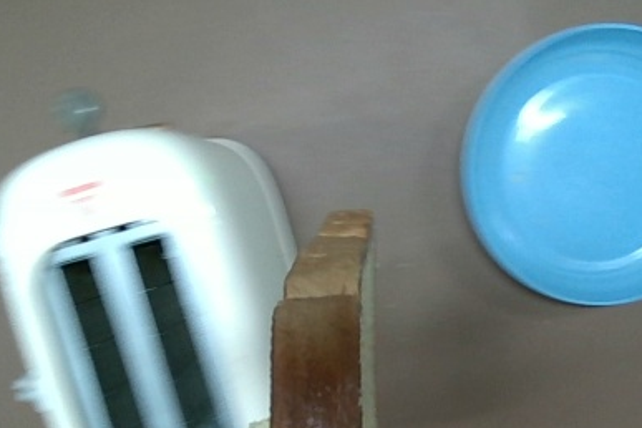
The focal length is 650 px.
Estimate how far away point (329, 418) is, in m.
0.138
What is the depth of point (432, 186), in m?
0.485
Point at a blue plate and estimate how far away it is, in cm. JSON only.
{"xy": [606, 163], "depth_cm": 47.0}
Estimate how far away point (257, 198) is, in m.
0.422
